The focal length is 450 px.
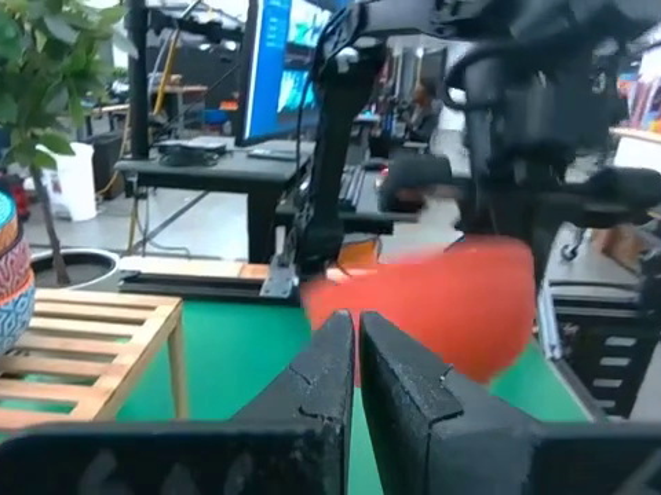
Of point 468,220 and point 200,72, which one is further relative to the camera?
point 200,72

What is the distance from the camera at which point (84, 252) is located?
23.25 inches

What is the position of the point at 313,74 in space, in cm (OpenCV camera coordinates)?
(-2.3, -22.4, 57.8)

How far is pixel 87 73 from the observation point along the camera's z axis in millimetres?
437

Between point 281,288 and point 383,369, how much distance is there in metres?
0.737

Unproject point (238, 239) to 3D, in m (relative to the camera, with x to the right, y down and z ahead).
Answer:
(-0.686, -0.056, 3.311)

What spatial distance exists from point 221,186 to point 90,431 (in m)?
1.174

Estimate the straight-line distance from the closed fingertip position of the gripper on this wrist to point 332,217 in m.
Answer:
0.589

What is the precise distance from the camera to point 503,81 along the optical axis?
12.24 inches

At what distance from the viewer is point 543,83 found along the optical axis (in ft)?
0.961

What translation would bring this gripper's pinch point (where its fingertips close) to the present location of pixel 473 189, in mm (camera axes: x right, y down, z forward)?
(92, -61, 202)

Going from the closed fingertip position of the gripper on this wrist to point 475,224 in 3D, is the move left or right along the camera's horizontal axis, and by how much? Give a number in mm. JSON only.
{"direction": "right", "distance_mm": 94}

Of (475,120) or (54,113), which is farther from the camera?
(54,113)

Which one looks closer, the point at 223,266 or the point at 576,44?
the point at 576,44

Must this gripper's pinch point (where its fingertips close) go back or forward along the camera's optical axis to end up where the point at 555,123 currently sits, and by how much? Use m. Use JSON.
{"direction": "forward", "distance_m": 0.167}

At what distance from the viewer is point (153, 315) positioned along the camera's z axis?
1.287ft

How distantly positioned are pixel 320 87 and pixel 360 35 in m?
0.092

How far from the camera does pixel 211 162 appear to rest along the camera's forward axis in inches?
47.61

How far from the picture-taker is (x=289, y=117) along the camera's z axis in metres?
1.202

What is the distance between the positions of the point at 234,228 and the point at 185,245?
0.466m

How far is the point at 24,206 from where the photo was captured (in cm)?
333.0

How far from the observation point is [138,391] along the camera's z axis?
1.788ft

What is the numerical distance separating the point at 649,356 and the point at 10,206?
0.959m

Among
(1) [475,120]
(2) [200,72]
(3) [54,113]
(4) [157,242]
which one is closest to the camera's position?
(1) [475,120]

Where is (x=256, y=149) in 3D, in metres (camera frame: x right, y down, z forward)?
(-0.238, -0.316, 1.429)

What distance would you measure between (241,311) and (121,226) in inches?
125.63

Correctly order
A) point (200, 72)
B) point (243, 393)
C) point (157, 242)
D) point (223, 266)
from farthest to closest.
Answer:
point (200, 72) > point (157, 242) > point (223, 266) > point (243, 393)
